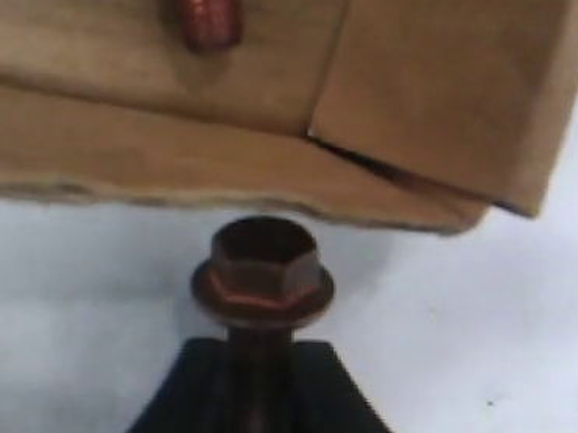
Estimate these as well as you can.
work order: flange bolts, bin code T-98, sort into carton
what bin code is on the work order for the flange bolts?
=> the bin code on the work order is T-98.
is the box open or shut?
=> the box is open, since you can see inside it.
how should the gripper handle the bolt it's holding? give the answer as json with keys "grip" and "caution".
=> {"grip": "keep a firm hold on the shaft below the flange", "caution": "lift it clear of the cardboard edge before moving over the box"}
depth check: the brown cardboard box located at (483,21) beyond the surface at (122,404)?
=> Nope
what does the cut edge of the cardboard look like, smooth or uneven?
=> the cut edge looks a bit wavy and uneven.
